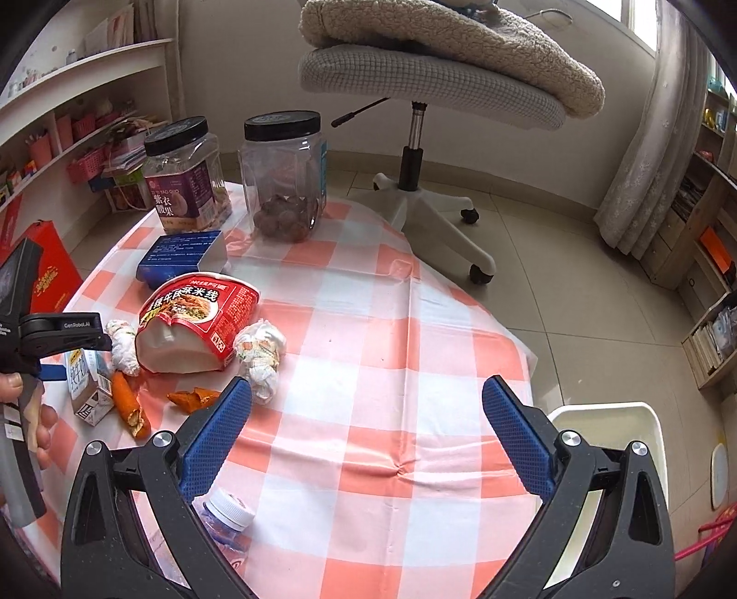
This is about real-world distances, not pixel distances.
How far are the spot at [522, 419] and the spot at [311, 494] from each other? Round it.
My estimate is 17 centimetres.
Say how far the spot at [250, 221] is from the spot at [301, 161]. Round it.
Roughly 12 centimetres in a straight line.
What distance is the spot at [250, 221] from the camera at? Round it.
Its depth is about 35 centimetres.
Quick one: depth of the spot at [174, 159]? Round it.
I'd estimate 26 centimetres.
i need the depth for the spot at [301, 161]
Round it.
Estimated at 29 centimetres.
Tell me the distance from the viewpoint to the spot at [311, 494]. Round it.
The camera is 17 centimetres from the spot at [311, 494].
